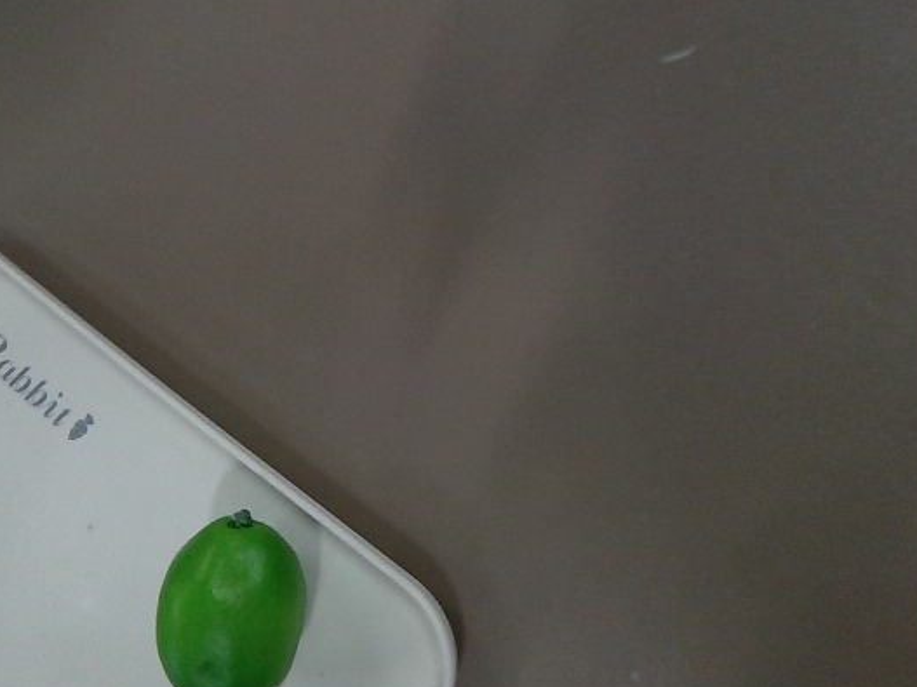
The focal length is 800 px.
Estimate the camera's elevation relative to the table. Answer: 272 mm
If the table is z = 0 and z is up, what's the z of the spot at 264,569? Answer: 31 mm
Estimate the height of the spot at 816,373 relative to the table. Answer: 0 mm
